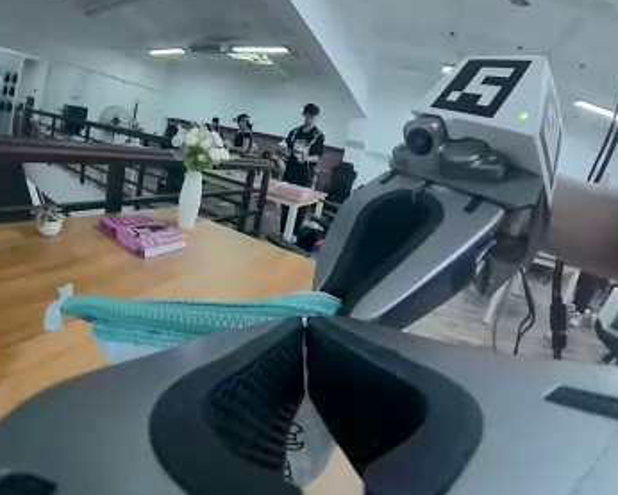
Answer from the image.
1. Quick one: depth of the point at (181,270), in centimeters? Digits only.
64.7
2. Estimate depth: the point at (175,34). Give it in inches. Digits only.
162.1
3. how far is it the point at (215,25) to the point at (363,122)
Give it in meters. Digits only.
3.439
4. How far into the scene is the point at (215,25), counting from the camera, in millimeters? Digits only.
3725
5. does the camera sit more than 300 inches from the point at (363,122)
no
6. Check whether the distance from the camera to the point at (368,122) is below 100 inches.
no
